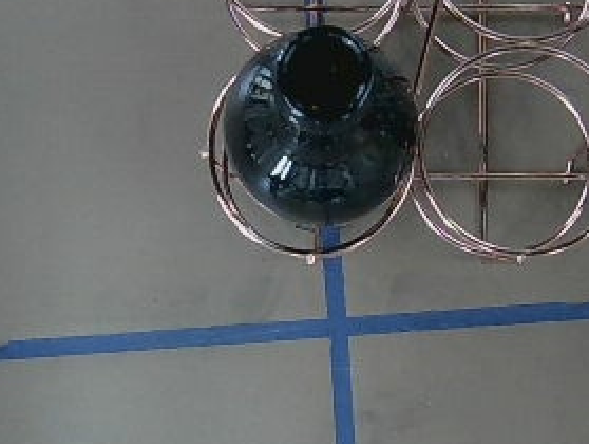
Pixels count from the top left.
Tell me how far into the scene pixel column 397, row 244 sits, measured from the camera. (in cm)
Pixel column 397, row 244 sits about 50.3cm away.

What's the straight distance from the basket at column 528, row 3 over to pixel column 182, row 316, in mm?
About 241mm apart.

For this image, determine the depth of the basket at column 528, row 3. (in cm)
50.6cm from the camera.

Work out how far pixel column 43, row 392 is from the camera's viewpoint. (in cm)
50.8cm from the camera.

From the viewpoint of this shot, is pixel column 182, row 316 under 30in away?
Yep

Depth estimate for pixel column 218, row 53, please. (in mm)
I'd say 512mm.

